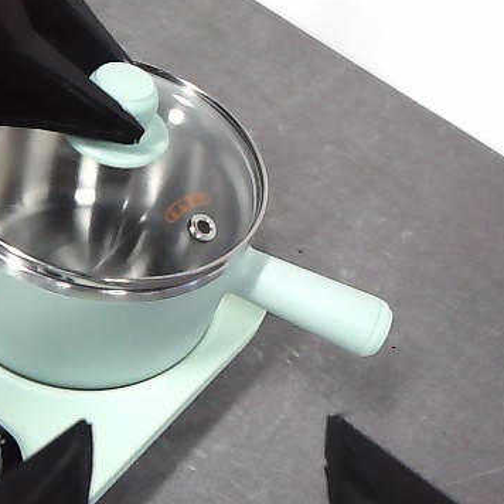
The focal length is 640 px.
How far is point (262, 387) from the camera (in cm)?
42.3
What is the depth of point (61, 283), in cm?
25.9
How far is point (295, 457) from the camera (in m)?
0.40
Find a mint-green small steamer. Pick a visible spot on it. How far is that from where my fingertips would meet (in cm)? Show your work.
Where the fingertips would meet: pixel (213, 440), depth: about 12.3 cm
Mint-green small steamer: pixel (94, 254), depth: about 32.5 cm
Ahead = object depth - fingertip depth = 32.5 - 12.3 = 20.2 cm
Right of the fingertips: about -5.9 cm
Down from the fingertips: about -4.6 cm
Straight-line distance = sqrt(ahead^2 + right^2 + down^2) = sqrt(20.2^2 + (-5.9)^2 + (-4.6)^2) = 21.5 cm
